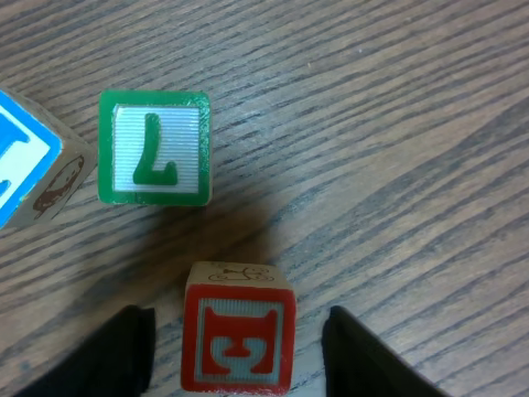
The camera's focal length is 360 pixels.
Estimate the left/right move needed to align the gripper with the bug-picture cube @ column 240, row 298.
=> 0.5 centimetres to the right.
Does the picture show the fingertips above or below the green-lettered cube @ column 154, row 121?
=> Below.
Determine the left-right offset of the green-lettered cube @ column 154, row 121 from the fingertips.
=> 1.8 centimetres to the left.
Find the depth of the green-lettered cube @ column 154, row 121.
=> 9.3 centimetres.
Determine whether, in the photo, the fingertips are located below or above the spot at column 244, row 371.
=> Above.
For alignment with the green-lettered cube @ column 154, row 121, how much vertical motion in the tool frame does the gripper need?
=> 4.9 centimetres up.
